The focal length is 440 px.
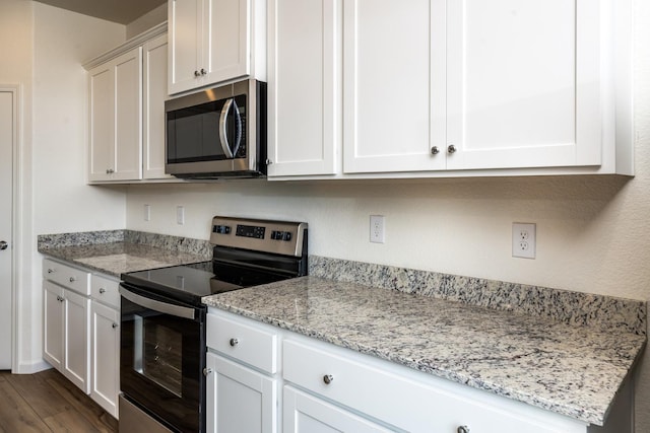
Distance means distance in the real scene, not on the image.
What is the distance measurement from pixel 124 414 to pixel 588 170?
222 cm

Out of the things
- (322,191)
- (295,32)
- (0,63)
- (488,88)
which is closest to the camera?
(488,88)

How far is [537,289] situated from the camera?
1.42m

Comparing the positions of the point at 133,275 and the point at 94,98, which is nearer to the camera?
the point at 133,275

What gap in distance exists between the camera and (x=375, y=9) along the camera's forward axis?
1434 millimetres

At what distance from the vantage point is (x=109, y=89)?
297cm

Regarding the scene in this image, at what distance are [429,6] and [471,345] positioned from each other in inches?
38.6

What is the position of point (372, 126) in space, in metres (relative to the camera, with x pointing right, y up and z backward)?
(0.16, 0.30, -1.46)

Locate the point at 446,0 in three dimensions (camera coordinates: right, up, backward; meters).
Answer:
(0.35, 0.62, -1.26)

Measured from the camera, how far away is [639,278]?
4.04 ft

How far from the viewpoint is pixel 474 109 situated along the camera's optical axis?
47.9 inches

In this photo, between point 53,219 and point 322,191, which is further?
point 53,219

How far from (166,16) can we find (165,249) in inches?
64.0

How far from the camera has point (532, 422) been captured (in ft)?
2.91

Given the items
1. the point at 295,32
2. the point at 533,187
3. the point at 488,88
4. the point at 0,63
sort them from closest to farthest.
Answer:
the point at 488,88 → the point at 533,187 → the point at 295,32 → the point at 0,63

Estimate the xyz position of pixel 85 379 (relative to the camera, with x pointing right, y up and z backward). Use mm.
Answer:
(-1388, -949, -2525)

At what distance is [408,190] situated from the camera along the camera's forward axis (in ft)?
5.74

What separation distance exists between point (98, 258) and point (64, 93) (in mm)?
1354

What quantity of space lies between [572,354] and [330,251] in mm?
1130

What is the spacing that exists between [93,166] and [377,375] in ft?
9.37

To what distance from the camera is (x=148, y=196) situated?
326 centimetres

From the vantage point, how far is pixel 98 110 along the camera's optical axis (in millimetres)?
3098

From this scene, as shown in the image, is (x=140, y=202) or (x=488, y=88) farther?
(x=140, y=202)
